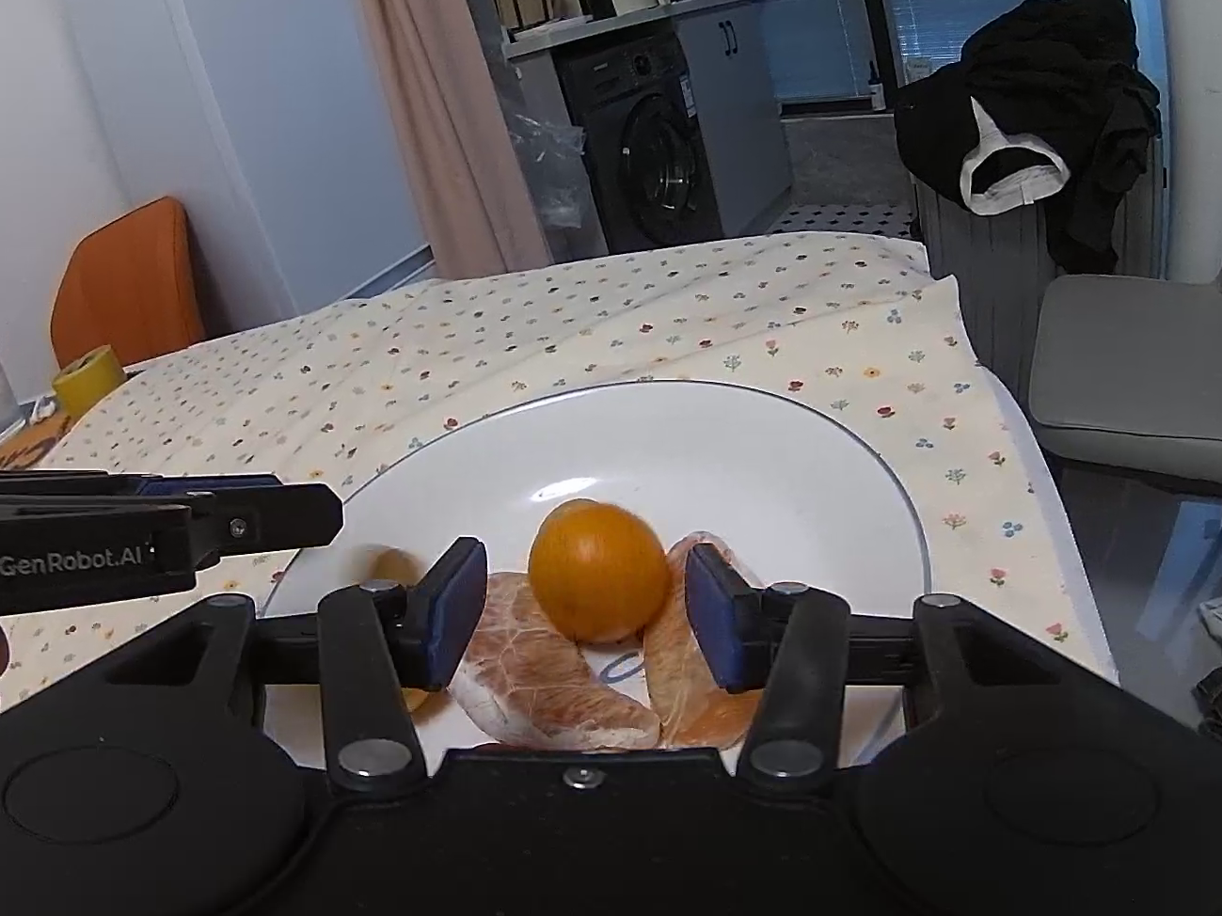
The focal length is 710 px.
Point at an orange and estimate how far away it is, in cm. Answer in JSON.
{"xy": [598, 569], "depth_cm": 17.1}
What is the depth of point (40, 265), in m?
1.14
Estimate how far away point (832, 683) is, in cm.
7.0
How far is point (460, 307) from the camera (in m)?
0.53
